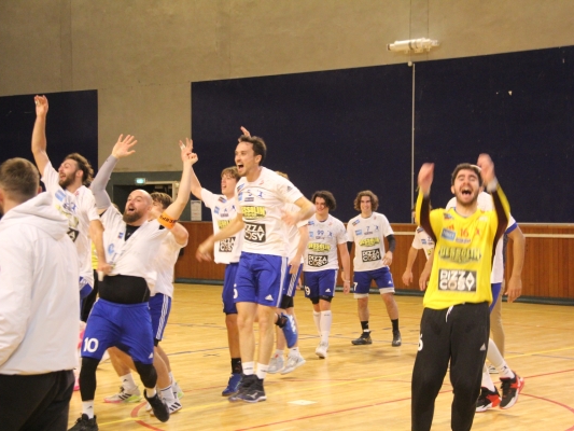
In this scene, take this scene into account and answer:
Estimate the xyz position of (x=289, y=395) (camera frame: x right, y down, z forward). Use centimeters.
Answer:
(2, 167, 790)

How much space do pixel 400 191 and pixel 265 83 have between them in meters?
4.56

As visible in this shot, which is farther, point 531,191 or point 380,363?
point 531,191

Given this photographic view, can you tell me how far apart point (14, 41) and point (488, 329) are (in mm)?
22682

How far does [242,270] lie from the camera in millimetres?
7800

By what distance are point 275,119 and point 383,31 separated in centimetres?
352

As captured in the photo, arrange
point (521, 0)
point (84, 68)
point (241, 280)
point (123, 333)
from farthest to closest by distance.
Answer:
point (84, 68), point (521, 0), point (241, 280), point (123, 333)

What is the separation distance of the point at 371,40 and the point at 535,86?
4010 mm

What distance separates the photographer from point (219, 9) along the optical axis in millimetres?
21747

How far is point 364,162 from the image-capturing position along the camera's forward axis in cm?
1982

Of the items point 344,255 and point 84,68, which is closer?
point 344,255

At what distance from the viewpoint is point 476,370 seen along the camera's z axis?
5.19 metres

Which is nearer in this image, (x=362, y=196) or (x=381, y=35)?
(x=362, y=196)

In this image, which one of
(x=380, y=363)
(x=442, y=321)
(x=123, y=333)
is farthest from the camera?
(x=380, y=363)

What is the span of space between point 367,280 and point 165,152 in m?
12.0

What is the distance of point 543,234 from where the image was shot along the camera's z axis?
1726 cm

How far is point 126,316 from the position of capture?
6.33 meters

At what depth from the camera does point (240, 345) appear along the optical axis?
770 cm

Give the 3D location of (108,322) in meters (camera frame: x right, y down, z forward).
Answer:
(-1.32, 0.79, 6.29)

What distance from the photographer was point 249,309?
7722mm

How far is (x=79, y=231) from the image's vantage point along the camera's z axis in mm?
7696

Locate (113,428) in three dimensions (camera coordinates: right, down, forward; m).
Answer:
(-1.34, 1.64, 6.60)

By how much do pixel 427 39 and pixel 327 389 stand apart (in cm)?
1198
